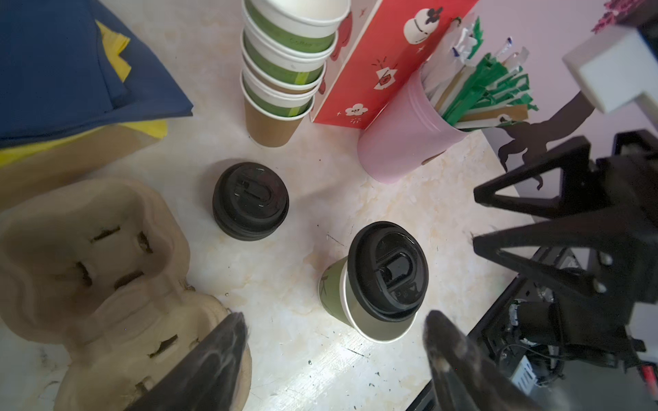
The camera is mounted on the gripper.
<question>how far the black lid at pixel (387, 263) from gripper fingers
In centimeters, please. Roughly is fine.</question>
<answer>Distance is 13 centimeters.</answer>
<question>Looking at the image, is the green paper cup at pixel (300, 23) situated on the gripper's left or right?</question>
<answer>Confirmed: left.</answer>
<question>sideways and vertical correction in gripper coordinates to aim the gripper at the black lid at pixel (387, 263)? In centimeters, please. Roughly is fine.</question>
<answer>Go 5 centimeters right and 6 centimeters down.</answer>
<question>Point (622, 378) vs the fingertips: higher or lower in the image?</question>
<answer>Point (622, 378) is lower in the image.</answer>
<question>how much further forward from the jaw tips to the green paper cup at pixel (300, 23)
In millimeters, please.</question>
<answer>149 millimeters forward.</answer>
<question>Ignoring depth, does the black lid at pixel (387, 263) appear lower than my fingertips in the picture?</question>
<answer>No.</answer>
